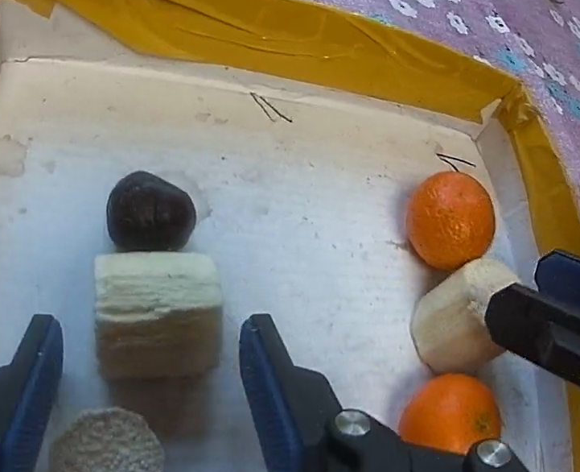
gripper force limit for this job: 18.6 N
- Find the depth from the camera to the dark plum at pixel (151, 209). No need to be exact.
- 131 mm
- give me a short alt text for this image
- gripper over a taped box of assorted objects
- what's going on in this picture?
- dark gripper fingers reach into a shallow white box with yellow tape on its rim, holding small orange fruits, pale chunks and a dark round object.
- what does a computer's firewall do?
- it filters network traffic to block unwanted or unsafe connections.
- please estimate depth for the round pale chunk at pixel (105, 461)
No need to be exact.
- 101 mm
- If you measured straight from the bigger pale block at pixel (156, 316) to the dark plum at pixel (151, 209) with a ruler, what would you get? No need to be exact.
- 35 mm
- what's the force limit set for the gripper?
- 18.6 N
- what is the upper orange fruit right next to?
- it's right next to a pale cylindrical chunk.
